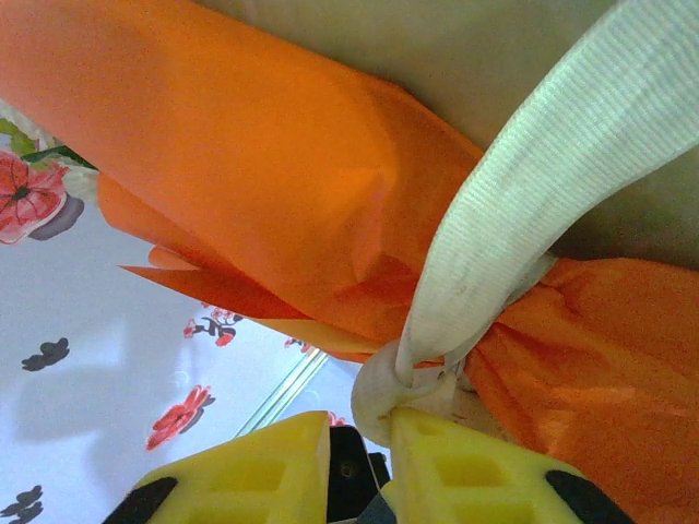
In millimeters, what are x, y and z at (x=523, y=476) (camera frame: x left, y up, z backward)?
(-25, -32, -63)

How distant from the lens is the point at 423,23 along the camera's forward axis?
9.2cm

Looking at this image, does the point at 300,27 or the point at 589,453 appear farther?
the point at 300,27

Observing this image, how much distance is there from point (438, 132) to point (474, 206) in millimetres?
33

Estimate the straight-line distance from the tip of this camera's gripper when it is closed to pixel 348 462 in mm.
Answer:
119

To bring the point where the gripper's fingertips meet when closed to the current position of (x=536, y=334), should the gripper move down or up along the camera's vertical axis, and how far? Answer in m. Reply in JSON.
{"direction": "up", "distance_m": 0.020}

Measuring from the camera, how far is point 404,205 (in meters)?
0.098

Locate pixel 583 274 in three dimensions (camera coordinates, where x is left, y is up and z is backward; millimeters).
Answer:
(-52, -3, -96)

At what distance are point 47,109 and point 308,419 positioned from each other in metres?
0.128

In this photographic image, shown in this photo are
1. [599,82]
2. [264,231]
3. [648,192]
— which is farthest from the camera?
[264,231]

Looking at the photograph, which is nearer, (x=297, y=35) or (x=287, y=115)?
(x=287, y=115)

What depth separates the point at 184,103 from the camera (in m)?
0.112

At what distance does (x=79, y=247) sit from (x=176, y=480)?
1.285 ft

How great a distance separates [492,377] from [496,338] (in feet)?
0.033

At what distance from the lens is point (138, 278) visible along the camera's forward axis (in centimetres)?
45.0

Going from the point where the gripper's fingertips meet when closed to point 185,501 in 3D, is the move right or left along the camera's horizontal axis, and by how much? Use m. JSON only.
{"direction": "left", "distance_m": 0.025}

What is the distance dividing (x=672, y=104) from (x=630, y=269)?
37 mm

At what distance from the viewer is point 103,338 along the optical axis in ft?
1.498

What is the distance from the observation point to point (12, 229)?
1.095ft

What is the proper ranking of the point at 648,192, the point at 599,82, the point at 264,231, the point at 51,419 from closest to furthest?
the point at 599,82
the point at 648,192
the point at 264,231
the point at 51,419

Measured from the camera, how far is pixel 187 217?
12.0 centimetres

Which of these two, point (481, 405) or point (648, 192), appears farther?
point (481, 405)

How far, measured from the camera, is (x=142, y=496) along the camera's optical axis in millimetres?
60

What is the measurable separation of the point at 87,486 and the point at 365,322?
640 mm

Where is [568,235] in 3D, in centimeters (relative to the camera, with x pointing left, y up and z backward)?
(-5.7, 0.7, -11.2)

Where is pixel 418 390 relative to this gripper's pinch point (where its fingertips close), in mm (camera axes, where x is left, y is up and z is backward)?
(-13, 8, -1)

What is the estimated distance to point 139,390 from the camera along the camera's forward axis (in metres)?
0.542
